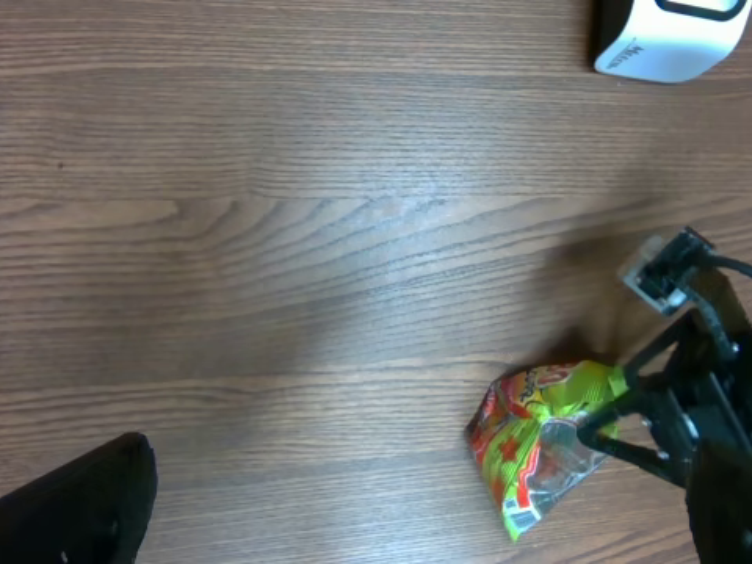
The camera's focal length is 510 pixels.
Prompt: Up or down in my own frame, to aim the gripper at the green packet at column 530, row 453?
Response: The gripper should go down.

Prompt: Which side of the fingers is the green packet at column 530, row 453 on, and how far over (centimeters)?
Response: That's 7.7 centimeters right.

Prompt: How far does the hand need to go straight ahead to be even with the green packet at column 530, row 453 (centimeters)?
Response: 18.7 centimeters forward.

